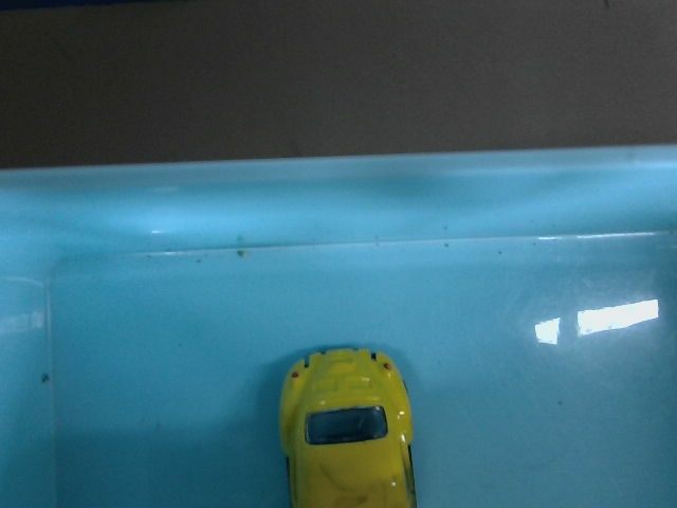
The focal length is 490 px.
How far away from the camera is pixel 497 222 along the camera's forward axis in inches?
6.84

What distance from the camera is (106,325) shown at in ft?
0.623

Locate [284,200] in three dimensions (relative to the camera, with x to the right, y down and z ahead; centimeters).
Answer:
(-1.4, -1.3, 12.7)

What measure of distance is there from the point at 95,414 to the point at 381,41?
0.185 meters

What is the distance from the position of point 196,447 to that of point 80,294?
7.4cm

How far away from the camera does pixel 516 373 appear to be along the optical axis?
0.192m

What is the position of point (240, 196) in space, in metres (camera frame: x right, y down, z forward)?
(-0.024, -0.014, 0.121)

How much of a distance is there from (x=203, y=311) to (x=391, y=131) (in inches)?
4.05

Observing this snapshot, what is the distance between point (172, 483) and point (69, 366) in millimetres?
60

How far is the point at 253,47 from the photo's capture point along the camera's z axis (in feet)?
0.644

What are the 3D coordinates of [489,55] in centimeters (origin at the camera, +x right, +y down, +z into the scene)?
(6.1, -8.0, 19.8)

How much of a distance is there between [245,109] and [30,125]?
0.282ft

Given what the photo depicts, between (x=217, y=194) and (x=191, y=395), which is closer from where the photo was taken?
(x=217, y=194)

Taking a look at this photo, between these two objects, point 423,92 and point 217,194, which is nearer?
point 217,194

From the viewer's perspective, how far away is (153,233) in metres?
0.162

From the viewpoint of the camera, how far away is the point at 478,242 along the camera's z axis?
19.3cm

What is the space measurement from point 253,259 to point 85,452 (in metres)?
0.098

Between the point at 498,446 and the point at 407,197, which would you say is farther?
the point at 498,446

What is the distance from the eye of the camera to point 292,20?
197 millimetres

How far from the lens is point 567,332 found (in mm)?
193

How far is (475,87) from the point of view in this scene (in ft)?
0.649
